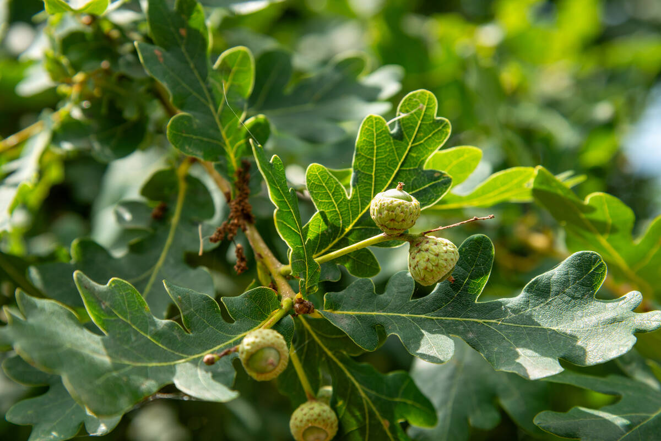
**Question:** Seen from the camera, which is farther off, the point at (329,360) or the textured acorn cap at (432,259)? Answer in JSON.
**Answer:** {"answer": "point at (329,360)"}

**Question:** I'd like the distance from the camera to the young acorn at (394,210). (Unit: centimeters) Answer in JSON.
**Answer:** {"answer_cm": 21.1}

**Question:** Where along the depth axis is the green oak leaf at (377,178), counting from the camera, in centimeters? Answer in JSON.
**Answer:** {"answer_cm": 23.5}

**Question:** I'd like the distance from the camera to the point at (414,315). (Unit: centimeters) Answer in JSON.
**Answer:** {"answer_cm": 22.5}

